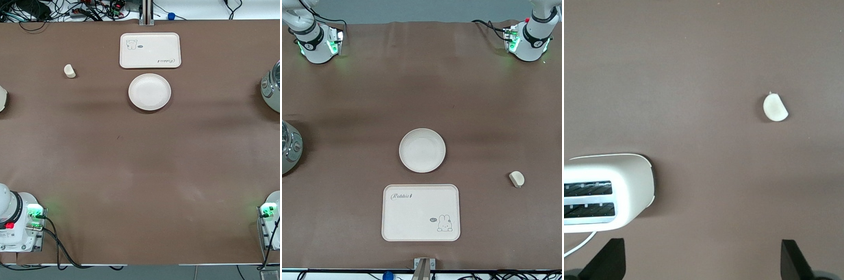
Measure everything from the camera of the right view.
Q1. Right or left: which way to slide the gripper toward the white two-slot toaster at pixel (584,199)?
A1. left

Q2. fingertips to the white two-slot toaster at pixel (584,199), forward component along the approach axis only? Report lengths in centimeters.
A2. roughly 34.4 centimeters

